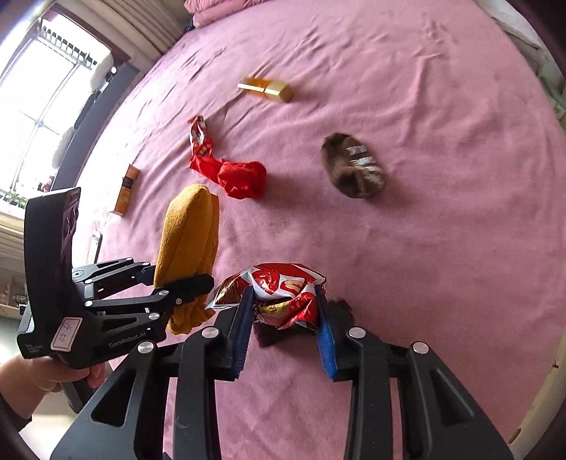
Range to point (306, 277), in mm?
124 millimeters

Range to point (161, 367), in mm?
59 millimeters

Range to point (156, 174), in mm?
397 millimeters

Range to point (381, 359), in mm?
57 millimeters

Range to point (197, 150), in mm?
336 millimeters

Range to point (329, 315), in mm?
89 millimeters

